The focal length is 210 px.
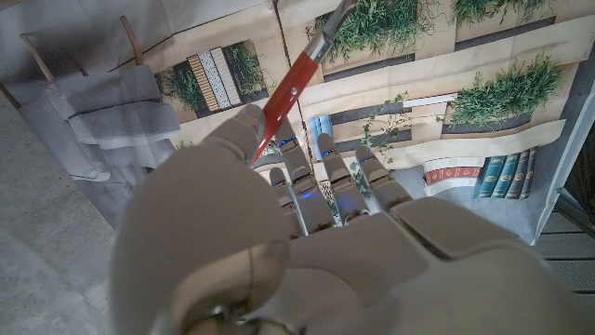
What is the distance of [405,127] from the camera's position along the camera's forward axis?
0.547 m

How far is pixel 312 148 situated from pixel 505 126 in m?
0.476

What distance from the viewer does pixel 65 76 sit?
58.6 cm

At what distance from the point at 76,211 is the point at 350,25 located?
111.0 centimetres

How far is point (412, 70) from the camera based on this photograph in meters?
0.471

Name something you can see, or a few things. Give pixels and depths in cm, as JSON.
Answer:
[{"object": "printed backdrop", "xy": [483, 102], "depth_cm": 48.3}]

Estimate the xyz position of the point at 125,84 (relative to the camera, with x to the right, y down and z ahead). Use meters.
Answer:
(-0.475, -0.232, 0.580)

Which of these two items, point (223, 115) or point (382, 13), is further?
point (223, 115)

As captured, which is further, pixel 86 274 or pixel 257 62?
pixel 86 274

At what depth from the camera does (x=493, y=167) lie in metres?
0.564

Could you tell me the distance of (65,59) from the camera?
56.3 centimetres

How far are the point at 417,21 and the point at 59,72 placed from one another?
3.030 feet

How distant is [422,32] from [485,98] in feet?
0.696

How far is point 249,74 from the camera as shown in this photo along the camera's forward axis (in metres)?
0.513

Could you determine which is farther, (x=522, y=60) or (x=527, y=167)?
(x=527, y=167)

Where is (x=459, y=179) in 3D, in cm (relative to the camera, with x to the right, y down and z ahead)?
(46.7, 1.3, 58.5)

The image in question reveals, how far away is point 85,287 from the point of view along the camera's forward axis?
0.819 metres

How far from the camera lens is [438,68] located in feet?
1.507
